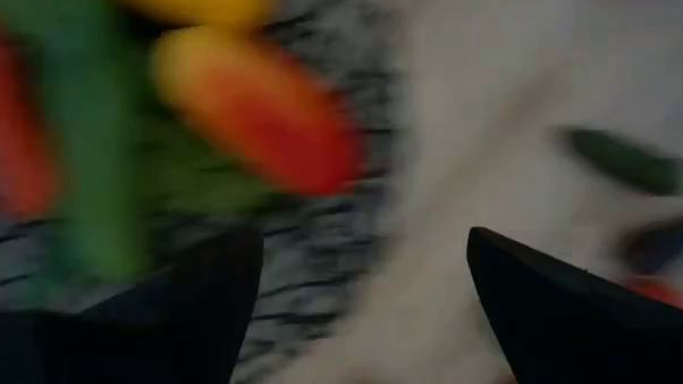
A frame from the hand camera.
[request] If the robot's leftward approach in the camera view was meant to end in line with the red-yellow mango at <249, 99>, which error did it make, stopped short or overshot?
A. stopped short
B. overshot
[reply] A
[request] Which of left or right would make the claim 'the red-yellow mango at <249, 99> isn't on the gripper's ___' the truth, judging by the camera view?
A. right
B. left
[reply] A
